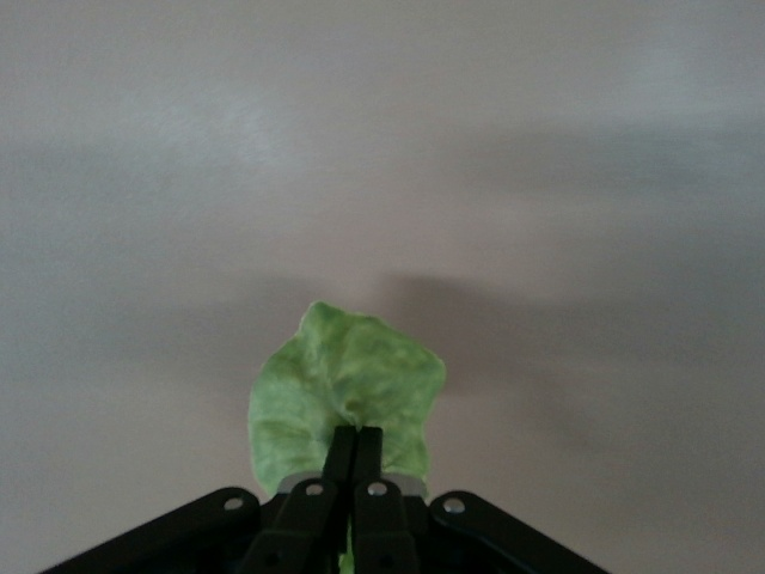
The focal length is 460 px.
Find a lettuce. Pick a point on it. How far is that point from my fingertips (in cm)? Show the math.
Where the fingertips would meet: pixel (357, 467), depth: about 16.4 cm
Lettuce: pixel (347, 384), depth: about 16.3 cm
Forward = object depth - fingertip depth = 16.3 - 16.4 = -0.1 cm
Right of the fingertips: about -0.3 cm
Down from the fingertips: about -3.0 cm
Distance = sqrt(forward^2 + right^2 + down^2) = sqrt((-0.1)^2 + (-0.3)^2 + (-3.0)^2) = 3.0 cm
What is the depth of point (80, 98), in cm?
25.4
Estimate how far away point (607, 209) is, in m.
0.252
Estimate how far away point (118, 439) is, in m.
0.317
